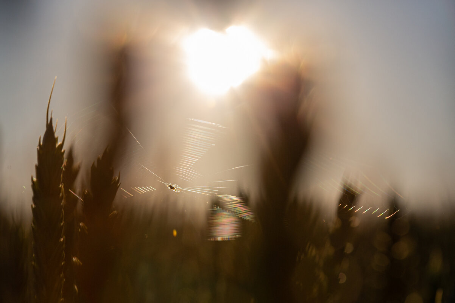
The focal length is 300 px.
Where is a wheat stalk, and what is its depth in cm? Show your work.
Location: (70, 226)
Endpoints: (70, 148), (70, 300)
Size in pixels = 300 - 148 = 152 px
Real size: about 8.0 cm
Distance = focal length * real size / size in pixels = 300 * 8.0 / 152 = 15.8 cm
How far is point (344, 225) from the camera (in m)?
0.179
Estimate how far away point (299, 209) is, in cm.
17.2
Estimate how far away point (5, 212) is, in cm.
20.6
